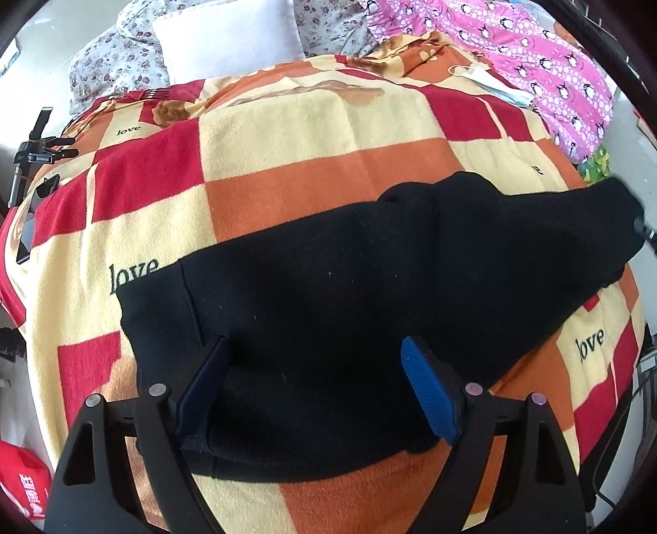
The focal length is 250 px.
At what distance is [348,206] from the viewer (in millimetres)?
158

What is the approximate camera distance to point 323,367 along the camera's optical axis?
11.7 centimetres

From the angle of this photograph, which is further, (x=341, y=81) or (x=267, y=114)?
(x=341, y=81)

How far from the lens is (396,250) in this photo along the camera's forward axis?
0.140m

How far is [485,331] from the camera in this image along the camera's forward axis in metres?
0.129

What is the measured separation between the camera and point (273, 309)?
0.405 ft

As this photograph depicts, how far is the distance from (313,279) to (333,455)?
0.095 m

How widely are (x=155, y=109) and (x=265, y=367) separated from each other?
62.7 centimetres

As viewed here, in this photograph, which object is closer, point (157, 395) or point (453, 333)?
point (157, 395)

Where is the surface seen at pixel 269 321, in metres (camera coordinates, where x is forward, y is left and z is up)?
(0.121, 0.022, -0.026)

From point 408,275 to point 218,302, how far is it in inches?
4.11

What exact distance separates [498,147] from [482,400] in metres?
0.333

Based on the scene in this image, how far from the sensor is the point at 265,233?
152 millimetres

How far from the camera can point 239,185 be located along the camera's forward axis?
0.620 feet

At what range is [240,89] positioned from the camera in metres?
0.394

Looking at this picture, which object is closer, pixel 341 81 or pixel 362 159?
pixel 362 159

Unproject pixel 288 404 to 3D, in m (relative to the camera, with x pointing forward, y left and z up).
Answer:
(0.111, 0.013, -0.067)

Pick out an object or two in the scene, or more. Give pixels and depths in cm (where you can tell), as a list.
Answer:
- pants [607, 213]
- red bag [20, 484]
- white pillow [229, 36]
- phone holder [36, 140]
- face mask [492, 82]
- checked blanket [287, 164]: 19.8 cm
